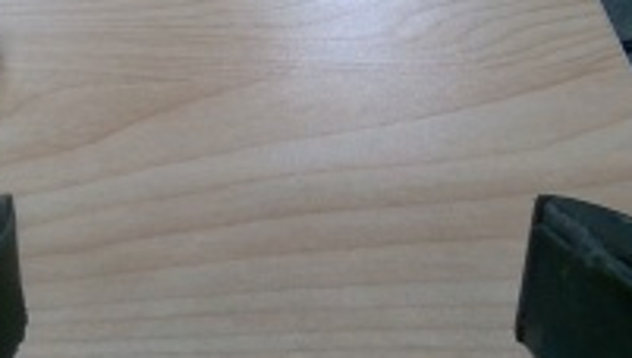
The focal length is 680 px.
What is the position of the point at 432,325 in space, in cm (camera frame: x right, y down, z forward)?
(2.1, 2.7, 12.8)

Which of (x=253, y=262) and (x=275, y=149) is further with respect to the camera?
(x=275, y=149)

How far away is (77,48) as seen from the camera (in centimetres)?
18.4

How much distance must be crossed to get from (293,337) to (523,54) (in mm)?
96

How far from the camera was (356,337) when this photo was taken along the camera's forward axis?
0.415 feet

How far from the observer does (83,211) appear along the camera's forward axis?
0.15 meters

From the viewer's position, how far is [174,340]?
0.413 ft

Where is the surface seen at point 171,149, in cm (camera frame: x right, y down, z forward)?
(-3.4, -0.7, 15.8)

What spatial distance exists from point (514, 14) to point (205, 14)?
82 mm

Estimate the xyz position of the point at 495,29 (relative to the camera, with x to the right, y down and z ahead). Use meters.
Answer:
(0.045, -0.038, 0.185)

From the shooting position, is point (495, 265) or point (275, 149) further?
point (275, 149)

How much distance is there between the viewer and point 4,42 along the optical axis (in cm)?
18.7

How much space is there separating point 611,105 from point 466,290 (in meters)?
0.06

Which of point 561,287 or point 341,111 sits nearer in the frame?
point 561,287

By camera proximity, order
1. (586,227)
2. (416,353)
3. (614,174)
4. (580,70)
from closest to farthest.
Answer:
(586,227) < (416,353) < (614,174) < (580,70)

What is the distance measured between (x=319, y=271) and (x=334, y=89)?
0.05m

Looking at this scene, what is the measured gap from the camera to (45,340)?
12.5 cm

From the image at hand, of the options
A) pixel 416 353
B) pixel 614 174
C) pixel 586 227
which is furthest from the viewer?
pixel 614 174

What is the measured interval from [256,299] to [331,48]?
77 mm

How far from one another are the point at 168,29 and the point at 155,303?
0.289ft

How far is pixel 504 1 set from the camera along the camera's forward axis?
0.632 feet

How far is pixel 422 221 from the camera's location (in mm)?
144

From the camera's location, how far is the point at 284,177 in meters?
0.15
